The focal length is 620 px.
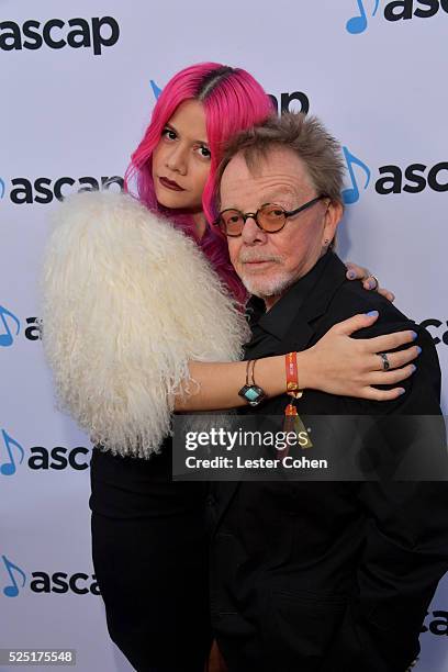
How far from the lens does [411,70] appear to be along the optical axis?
1.71 m

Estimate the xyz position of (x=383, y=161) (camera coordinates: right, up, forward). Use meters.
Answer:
(0.46, 0.50, 1.77)

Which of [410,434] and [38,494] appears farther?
[38,494]

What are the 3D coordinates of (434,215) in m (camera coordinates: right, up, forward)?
(0.61, 0.35, 1.79)

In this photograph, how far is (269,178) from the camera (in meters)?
1.23

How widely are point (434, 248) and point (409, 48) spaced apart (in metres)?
0.55

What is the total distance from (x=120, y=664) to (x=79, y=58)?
209 cm

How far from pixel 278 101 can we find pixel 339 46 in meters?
0.22

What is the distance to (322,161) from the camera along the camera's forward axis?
126cm

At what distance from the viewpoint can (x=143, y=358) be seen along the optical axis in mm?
1202

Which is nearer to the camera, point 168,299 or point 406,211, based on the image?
point 168,299

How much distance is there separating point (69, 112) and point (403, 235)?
108 cm

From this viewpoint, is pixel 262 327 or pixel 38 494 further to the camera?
pixel 38 494

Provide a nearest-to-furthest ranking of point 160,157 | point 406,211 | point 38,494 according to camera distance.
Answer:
point 160,157, point 406,211, point 38,494

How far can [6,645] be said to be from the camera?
2.33m

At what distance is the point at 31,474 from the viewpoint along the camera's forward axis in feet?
7.18

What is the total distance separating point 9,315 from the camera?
2.07 metres

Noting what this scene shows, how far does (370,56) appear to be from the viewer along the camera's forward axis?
1.72 m

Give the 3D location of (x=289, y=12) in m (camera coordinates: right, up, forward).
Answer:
(0.18, 0.90, 1.72)

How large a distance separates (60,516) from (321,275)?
4.79ft

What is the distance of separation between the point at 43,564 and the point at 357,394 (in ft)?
5.40

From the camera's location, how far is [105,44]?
1.83 meters

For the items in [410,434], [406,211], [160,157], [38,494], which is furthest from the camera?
[38,494]
